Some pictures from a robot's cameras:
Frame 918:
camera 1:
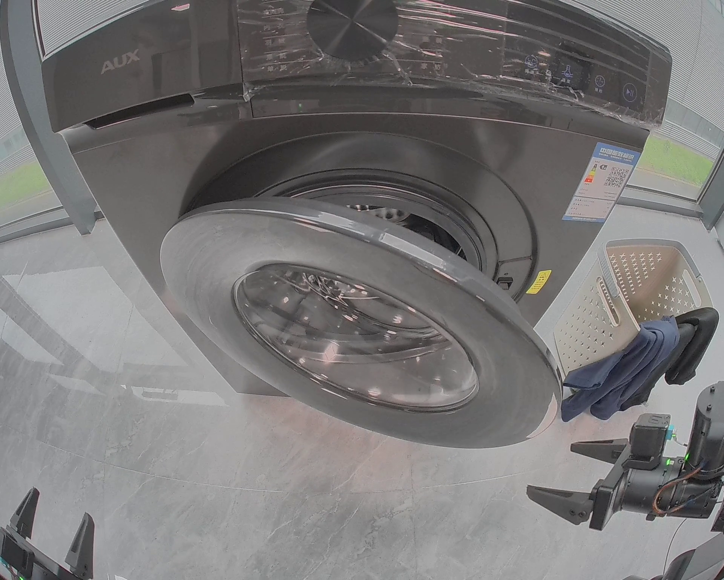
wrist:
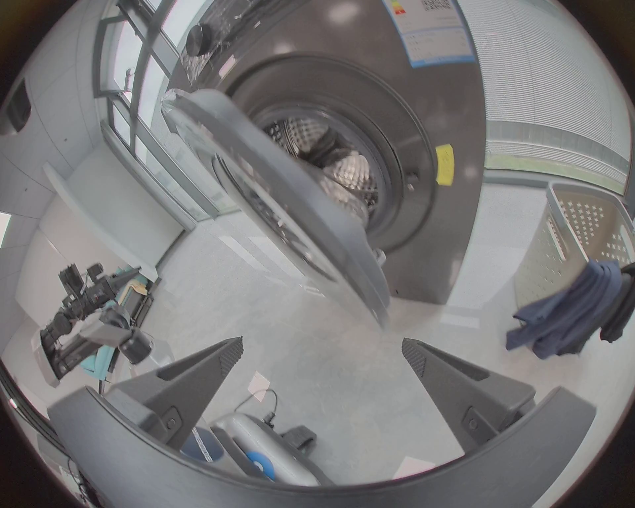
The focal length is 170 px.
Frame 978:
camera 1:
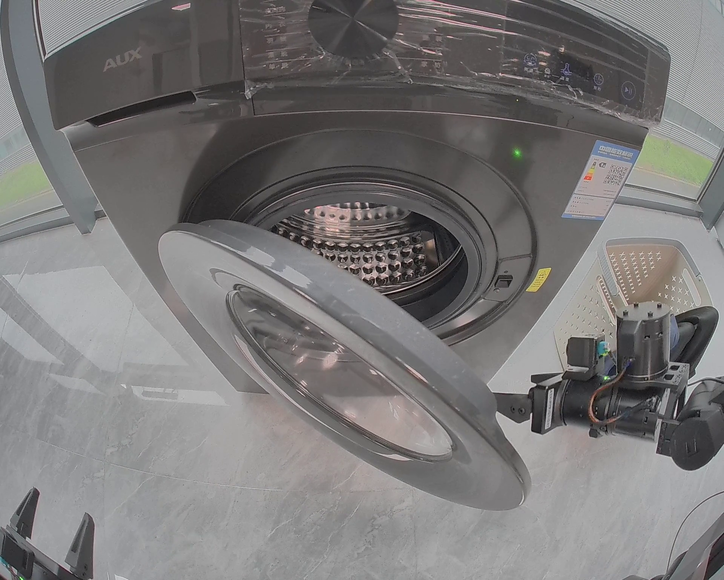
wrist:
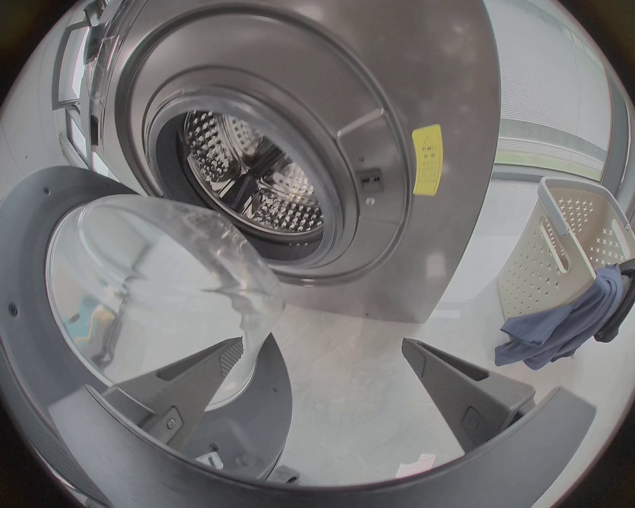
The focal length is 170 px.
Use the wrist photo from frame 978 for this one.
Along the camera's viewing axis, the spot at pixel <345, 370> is 43.5 cm out.
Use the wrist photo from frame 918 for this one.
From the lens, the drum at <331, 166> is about 58.1 cm away.
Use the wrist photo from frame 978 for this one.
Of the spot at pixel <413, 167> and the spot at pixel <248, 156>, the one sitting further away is the spot at pixel <248, 156>.
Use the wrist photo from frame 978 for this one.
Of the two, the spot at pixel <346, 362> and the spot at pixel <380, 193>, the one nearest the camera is the spot at pixel <380, 193>.
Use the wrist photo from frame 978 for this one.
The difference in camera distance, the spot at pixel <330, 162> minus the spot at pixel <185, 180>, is -12.9 cm.
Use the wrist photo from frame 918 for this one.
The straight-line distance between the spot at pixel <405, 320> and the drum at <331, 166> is 58.9 cm.
